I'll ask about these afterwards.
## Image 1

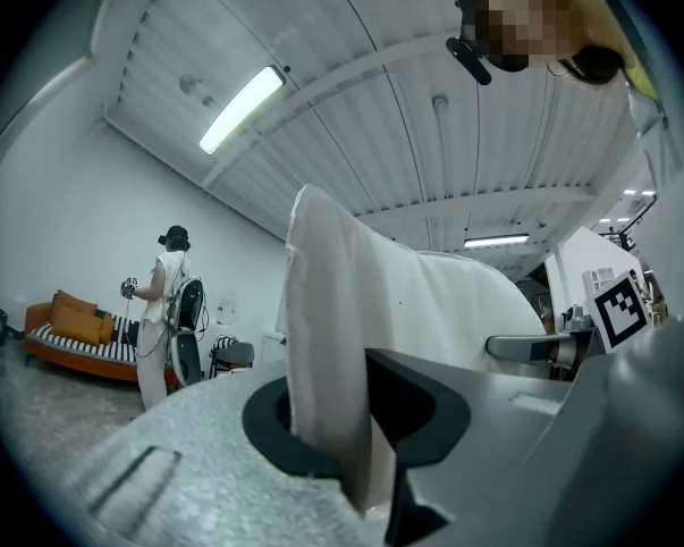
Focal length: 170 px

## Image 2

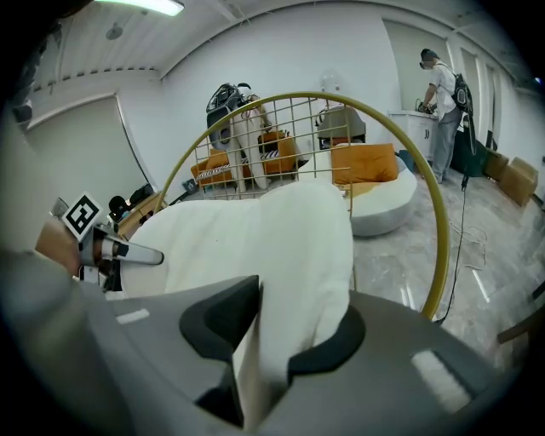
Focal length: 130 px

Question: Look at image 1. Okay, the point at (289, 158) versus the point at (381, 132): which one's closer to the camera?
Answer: the point at (381, 132)

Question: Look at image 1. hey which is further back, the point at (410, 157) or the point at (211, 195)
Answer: the point at (211, 195)

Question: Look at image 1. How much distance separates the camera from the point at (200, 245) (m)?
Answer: 2.2 m

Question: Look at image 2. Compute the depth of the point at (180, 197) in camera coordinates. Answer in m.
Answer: 2.5 m

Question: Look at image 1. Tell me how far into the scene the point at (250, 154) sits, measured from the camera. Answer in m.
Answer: 1.8 m

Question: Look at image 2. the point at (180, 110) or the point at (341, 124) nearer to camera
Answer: the point at (341, 124)

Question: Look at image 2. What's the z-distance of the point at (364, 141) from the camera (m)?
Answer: 1.0 m

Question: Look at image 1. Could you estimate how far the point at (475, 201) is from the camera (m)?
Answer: 1.9 m

